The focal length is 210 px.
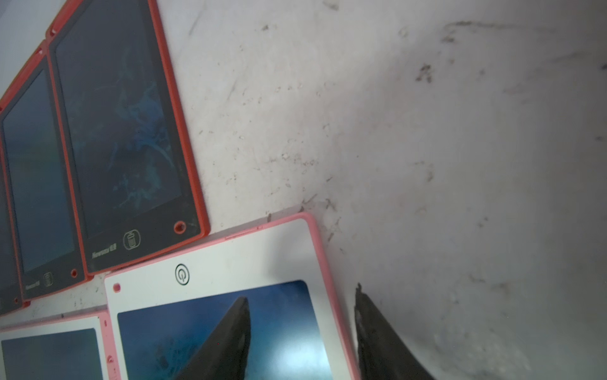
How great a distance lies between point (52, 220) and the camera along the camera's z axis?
20.9cm

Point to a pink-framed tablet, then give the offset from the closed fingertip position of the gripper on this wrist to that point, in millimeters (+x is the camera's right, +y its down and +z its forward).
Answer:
(229,260), offset (-43, -9, 33)

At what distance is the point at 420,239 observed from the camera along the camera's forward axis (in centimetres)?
8.9

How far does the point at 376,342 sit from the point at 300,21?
134 millimetres

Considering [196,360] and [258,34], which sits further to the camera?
[258,34]

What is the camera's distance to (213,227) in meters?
0.134

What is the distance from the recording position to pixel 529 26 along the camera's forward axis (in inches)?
2.94

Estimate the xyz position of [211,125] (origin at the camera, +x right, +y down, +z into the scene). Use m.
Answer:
(-0.055, -0.035, 0.133)

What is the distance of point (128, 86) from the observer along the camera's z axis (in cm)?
15.9

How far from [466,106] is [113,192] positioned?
0.231 m

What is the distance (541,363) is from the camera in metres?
0.075

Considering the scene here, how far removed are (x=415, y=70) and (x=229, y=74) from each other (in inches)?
3.92

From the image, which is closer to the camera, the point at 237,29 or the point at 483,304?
the point at 483,304

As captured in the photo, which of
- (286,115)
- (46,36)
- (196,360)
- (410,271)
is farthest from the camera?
(46,36)

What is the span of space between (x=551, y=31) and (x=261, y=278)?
153 mm

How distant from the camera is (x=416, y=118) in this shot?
89 millimetres

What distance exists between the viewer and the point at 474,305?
0.082m

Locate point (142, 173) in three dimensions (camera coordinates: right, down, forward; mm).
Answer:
(-113, -9, 154)
